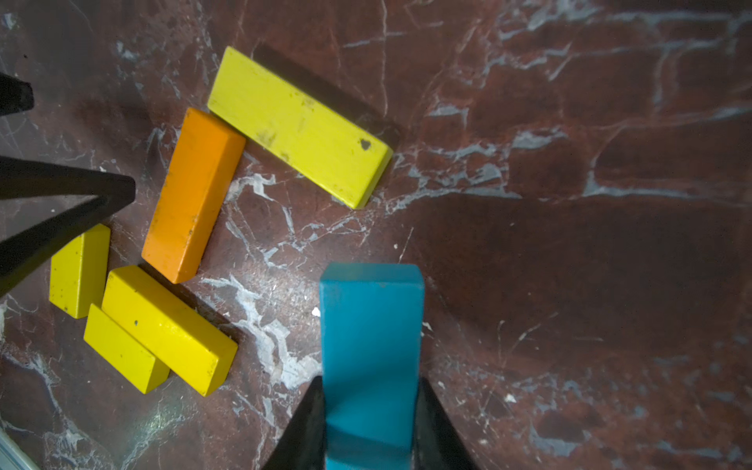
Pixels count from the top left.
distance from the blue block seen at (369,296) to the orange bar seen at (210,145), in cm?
Taking depth into account, the blue block seen at (369,296) and the orange bar seen at (210,145) are 11.4 cm apart.
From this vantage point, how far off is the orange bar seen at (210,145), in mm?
From the lens, the orange bar seen at (210,145) is about 132 mm away.
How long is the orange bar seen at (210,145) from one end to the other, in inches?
The object referred to as the orange bar seen at (210,145) is roughly 3.5 in long.
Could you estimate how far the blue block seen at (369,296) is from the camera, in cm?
The camera sees the blue block seen at (369,296) at a depth of 7.3 cm.
